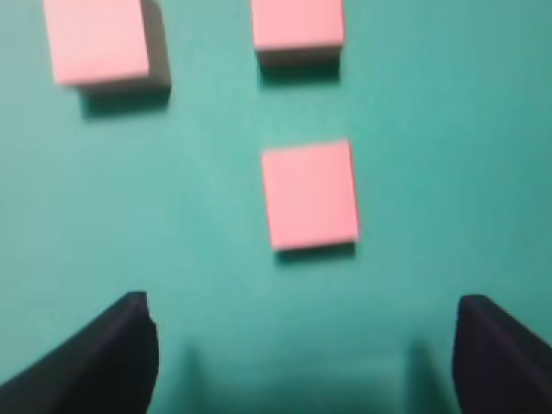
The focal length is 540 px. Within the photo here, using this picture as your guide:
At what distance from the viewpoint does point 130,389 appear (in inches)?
4.23

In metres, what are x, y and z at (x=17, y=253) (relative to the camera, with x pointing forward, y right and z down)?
(0.212, -0.097, 0.017)

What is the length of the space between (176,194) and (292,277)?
0.177ft

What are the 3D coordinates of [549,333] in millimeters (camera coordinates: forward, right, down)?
(204, 104, 48)

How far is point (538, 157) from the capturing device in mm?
199

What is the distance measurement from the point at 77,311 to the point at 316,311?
0.296 feet

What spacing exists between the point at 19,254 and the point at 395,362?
0.486 feet

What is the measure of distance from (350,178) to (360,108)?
0.129ft

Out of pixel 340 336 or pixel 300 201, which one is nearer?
pixel 300 201

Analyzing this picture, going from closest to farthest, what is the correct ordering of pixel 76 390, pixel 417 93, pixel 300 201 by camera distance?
pixel 76 390 → pixel 300 201 → pixel 417 93

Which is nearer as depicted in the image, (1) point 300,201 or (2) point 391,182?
(1) point 300,201

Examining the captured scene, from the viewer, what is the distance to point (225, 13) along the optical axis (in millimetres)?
199

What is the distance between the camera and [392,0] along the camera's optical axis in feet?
0.643

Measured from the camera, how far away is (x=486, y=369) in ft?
0.329

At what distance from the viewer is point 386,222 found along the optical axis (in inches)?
8.02

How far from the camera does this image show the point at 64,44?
0.576 ft

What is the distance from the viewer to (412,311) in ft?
0.677

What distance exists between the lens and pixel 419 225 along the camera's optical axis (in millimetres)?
203

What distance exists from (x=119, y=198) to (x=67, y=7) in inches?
2.75

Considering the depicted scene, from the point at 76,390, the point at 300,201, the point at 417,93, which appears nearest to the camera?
the point at 76,390

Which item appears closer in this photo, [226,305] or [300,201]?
[300,201]

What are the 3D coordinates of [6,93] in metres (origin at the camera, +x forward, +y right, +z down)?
(0.207, -0.101, -0.043)

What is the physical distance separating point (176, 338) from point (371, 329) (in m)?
0.074
